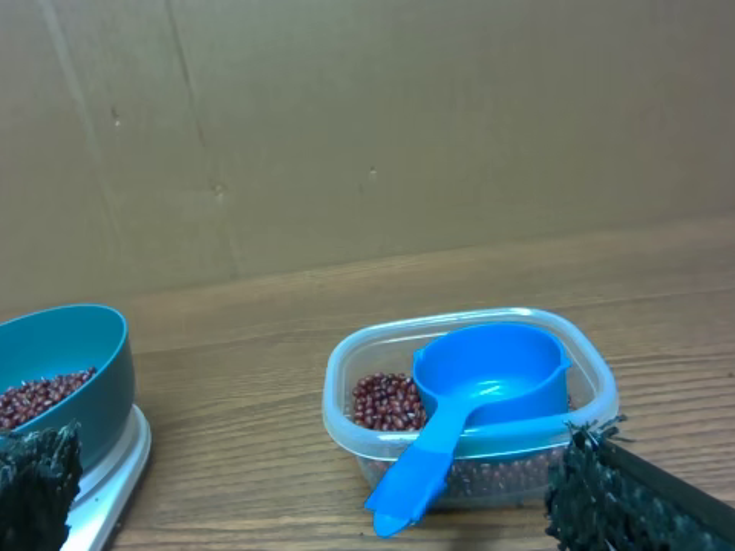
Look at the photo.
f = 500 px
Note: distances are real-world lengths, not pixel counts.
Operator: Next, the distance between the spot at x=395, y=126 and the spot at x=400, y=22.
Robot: Estimated: 4.2 inches.
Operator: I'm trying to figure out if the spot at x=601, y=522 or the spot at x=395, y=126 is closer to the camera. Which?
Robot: It looks like the spot at x=601, y=522 is nearer.
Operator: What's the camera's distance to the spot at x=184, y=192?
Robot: Roughly 23.7 inches.
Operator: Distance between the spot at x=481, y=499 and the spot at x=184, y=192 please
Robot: roughly 19.2 inches
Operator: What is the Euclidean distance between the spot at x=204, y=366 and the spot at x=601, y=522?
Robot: roughly 17.1 inches
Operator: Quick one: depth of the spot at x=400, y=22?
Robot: I'd estimate 20.8 inches.
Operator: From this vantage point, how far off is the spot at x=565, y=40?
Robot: About 21.2 inches.
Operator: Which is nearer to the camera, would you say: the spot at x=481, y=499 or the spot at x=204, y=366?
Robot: The spot at x=481, y=499 is closest.
